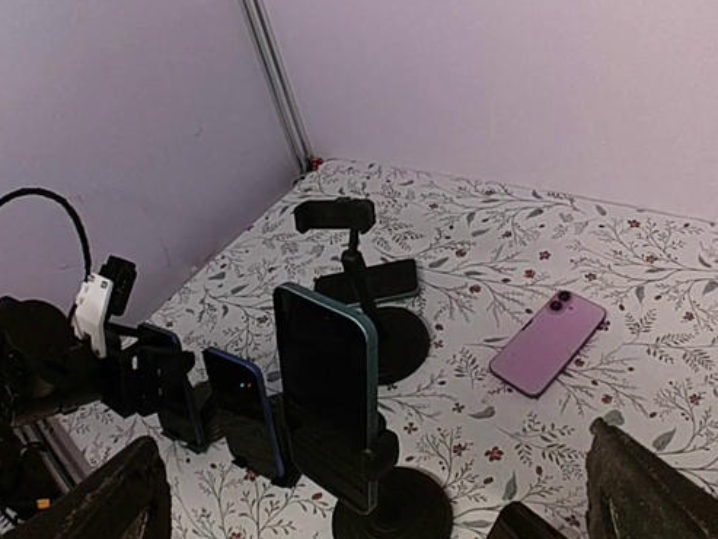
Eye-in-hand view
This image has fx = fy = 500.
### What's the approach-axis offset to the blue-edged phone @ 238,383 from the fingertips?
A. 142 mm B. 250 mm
B

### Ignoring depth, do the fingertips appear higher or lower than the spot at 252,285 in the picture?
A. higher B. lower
B

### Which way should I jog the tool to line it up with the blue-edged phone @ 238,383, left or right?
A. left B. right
A

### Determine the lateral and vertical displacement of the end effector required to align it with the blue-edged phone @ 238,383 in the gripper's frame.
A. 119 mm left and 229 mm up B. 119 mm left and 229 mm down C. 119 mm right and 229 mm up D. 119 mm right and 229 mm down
B

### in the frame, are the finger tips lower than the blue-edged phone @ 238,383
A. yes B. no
A

